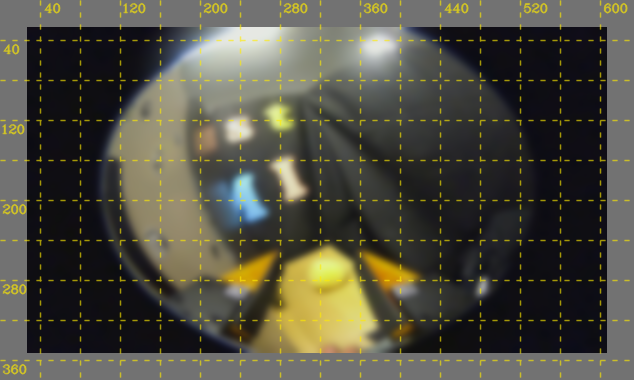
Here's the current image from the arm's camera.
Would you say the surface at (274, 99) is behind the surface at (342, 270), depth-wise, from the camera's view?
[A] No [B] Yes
B

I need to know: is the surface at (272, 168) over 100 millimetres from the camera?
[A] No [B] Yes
B

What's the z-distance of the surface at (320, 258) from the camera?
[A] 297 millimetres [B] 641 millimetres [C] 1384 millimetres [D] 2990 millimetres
A

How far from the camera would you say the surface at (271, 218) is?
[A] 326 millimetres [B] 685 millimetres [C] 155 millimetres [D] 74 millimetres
A

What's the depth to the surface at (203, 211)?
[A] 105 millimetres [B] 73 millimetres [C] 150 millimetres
A

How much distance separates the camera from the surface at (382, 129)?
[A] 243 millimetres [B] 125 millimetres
A

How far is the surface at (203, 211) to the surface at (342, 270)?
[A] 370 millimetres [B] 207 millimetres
B

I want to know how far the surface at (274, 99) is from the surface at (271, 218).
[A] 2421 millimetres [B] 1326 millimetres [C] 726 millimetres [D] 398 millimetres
D

